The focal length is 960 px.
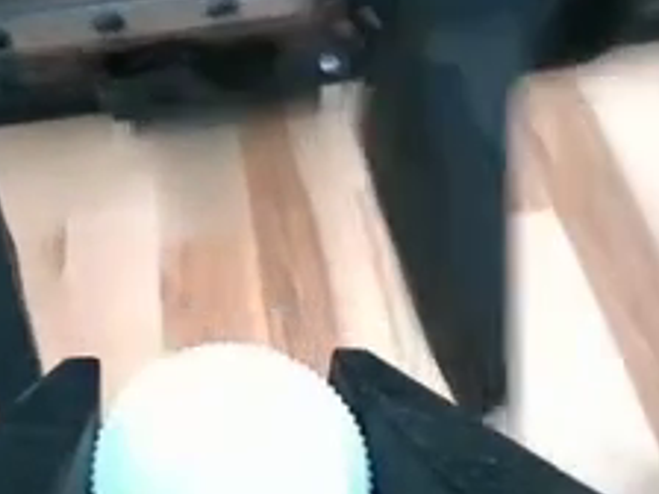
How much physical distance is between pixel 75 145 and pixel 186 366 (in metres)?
0.410

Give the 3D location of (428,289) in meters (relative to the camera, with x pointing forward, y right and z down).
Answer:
(0.150, 0.014, 0.006)

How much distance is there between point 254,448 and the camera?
87mm

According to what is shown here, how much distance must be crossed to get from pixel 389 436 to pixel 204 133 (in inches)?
16.12

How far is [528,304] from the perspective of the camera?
0.413m

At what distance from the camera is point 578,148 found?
47.5 centimetres

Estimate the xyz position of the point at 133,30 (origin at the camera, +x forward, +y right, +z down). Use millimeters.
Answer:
(165, -35, -39)

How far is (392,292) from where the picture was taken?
41.6 centimetres

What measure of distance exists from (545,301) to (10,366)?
31.7cm

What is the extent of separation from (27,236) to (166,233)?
6.7cm

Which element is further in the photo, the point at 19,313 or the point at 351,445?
the point at 19,313

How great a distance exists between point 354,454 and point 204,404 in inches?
0.58

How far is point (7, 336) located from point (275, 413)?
52 millimetres

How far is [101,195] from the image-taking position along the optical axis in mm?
455

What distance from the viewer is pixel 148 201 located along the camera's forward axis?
17.79 inches

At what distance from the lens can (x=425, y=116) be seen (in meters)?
0.151

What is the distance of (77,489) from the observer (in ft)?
0.268

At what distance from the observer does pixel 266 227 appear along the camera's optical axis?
17.33 inches

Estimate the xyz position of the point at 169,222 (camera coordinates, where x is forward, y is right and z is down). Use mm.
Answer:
(443, -76, -12)
